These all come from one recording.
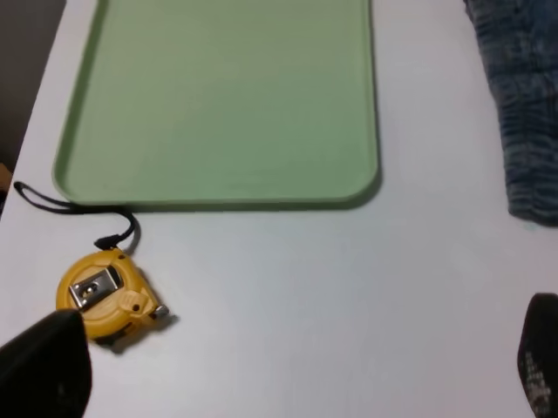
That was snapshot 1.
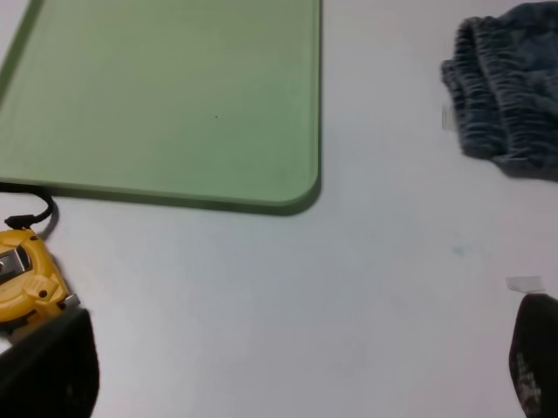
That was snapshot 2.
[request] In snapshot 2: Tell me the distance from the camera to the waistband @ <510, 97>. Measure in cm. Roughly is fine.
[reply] Around 45 cm
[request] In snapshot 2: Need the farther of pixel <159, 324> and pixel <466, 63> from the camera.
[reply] Pixel <466, 63>
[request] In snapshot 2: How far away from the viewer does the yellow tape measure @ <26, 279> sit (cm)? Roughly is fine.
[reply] Around 34 cm
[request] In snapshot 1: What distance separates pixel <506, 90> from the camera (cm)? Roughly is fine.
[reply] Around 44 cm
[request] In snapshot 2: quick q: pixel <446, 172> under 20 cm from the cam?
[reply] No
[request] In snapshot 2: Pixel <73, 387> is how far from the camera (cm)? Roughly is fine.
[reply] Around 11 cm
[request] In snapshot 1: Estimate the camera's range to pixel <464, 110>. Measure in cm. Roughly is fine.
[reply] Around 46 cm
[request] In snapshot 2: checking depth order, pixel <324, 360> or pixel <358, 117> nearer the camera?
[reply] Pixel <324, 360>
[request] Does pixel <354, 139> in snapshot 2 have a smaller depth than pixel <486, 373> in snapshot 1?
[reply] No
